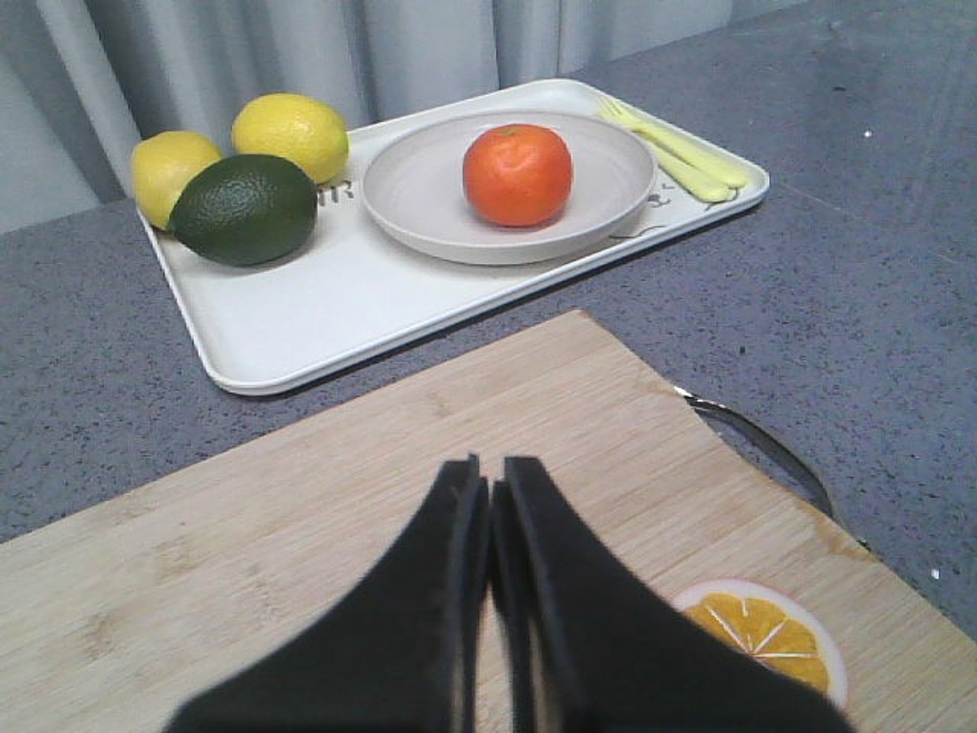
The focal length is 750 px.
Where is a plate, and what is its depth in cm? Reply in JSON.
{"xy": [412, 182], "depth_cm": 55.0}
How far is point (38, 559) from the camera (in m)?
0.29
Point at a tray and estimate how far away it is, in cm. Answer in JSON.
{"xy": [272, 327], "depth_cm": 42.1}
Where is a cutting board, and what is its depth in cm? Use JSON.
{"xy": [144, 596], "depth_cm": 27.6}
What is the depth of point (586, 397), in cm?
34.4
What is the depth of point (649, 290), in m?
0.43
